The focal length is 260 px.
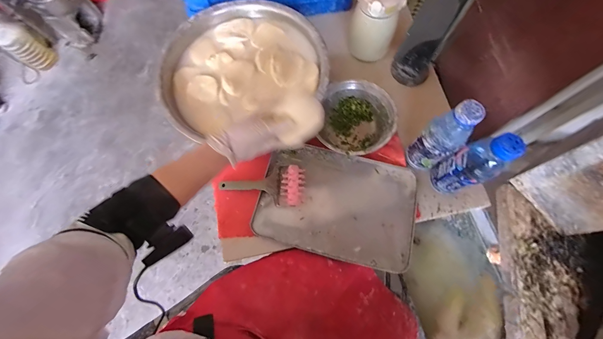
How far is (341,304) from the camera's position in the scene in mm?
587

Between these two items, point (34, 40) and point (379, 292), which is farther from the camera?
point (34, 40)

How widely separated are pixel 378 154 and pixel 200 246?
1.109 metres

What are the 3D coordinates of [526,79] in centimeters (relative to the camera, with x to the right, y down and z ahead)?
(87.9, -34.9, 100.9)

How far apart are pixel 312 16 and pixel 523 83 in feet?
2.925

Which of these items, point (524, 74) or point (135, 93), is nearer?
point (524, 74)

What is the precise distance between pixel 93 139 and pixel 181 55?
1.344 meters

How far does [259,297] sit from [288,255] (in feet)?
0.351

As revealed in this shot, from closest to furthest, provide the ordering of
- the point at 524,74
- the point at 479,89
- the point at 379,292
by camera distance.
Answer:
the point at 379,292 → the point at 524,74 → the point at 479,89

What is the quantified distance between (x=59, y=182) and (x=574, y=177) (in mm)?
2149

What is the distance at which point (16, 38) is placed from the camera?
1570 millimetres

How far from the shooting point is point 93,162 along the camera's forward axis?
1.549 meters

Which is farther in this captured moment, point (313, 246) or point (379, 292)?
point (379, 292)

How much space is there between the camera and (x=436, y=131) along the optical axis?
47.8 centimetres

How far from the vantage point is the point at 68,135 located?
5.277 feet

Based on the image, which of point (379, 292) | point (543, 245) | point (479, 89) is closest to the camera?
point (543, 245)

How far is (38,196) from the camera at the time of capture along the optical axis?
58.66 inches

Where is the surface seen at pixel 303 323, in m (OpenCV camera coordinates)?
(0.004, 0.292, 0.491)

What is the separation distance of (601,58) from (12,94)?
2.925 metres

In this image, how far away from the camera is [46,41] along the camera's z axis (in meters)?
1.664

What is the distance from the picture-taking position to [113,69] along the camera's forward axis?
1.691 metres

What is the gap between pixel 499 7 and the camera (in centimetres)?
108.1

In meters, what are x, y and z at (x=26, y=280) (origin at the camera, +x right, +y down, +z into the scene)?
(-0.241, 0.097, 0.226)
